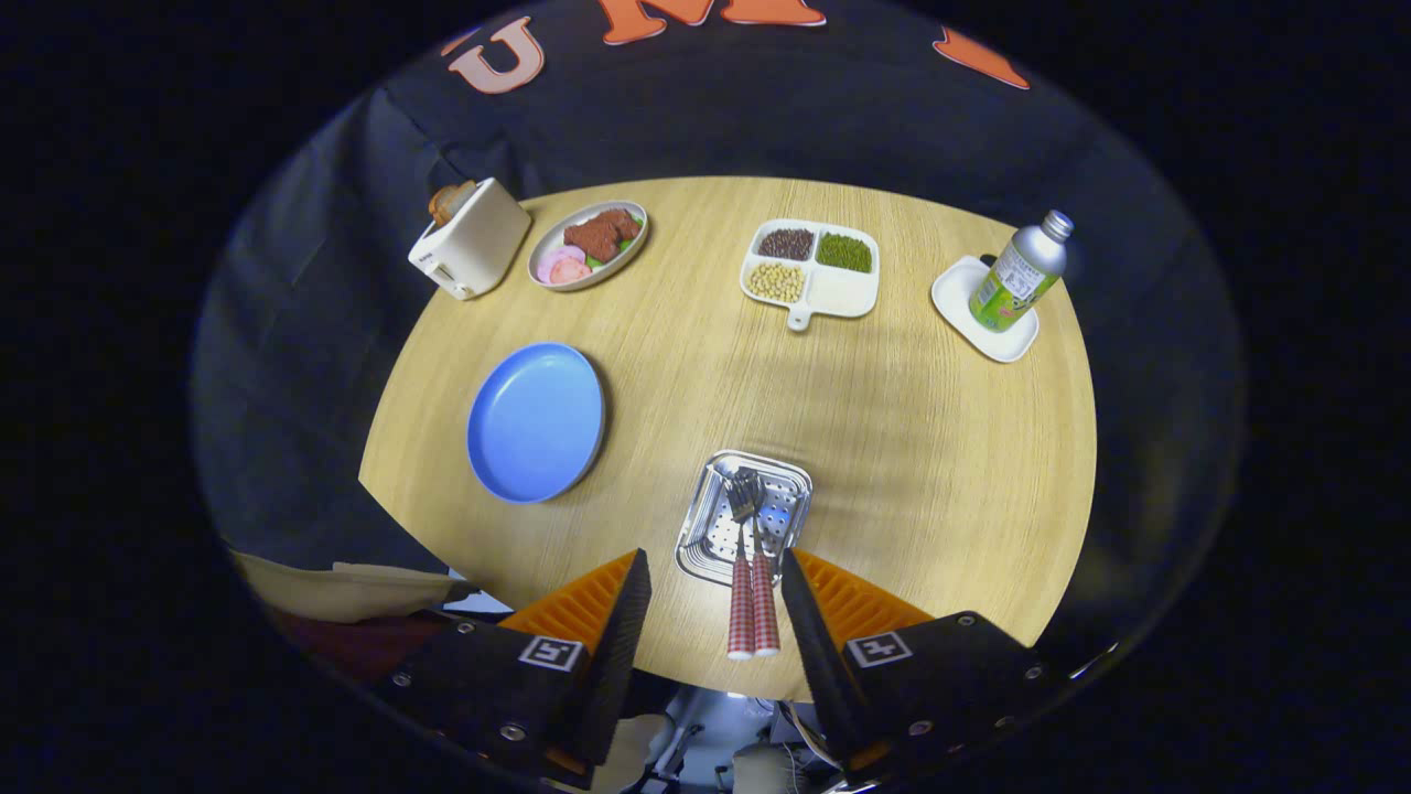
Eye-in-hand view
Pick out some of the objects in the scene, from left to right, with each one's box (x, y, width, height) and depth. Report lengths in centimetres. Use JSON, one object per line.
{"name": "blue plate", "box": [466, 343, 138, 161], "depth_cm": 38.8}
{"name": "brown meat", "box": [563, 218, 58, 44], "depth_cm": 44.3}
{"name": "metal strainer tray", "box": [676, 450, 136, 137], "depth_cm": 30.0}
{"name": "white divided plate", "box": [740, 218, 140, 114], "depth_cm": 36.0}
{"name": "white divided plate", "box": [930, 256, 110, 107], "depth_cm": 33.7}

